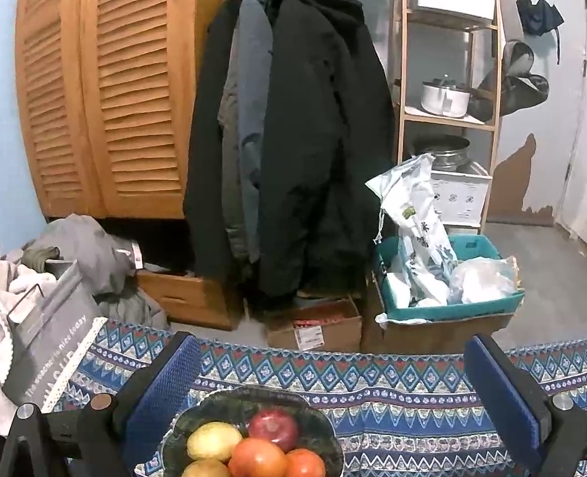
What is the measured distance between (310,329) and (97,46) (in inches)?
39.05

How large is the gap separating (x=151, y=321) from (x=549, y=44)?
227.0cm

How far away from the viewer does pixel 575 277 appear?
112.9cm

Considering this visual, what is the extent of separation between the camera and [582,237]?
1.33 meters

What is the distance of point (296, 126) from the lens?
0.60 m

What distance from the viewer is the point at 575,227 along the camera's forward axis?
1383mm

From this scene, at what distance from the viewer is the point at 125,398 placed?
0.229 feet

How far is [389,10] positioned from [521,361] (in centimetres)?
111.3

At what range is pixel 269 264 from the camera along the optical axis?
707mm

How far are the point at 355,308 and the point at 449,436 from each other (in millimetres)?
541

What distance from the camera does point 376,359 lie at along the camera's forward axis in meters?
0.48

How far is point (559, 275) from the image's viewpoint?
1170mm

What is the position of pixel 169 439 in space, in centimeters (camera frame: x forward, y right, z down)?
(35.1, -18.2, 27.5)

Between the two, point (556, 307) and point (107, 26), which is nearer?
point (107, 26)

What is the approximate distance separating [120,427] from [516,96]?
1063 mm

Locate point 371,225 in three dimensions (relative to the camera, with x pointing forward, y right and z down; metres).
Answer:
(0.721, 0.180, -0.030)

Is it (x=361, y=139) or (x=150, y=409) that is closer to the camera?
(x=150, y=409)

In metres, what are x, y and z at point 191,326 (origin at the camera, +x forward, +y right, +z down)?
(1.062, -0.370, 0.308)

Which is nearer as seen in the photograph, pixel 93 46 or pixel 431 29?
pixel 93 46

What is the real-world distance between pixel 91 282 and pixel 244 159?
0.55 meters

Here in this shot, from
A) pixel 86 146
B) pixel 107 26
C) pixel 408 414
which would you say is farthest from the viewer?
pixel 86 146

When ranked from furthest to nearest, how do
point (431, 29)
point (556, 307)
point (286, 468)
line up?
point (556, 307) → point (431, 29) → point (286, 468)

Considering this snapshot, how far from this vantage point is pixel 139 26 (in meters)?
0.59
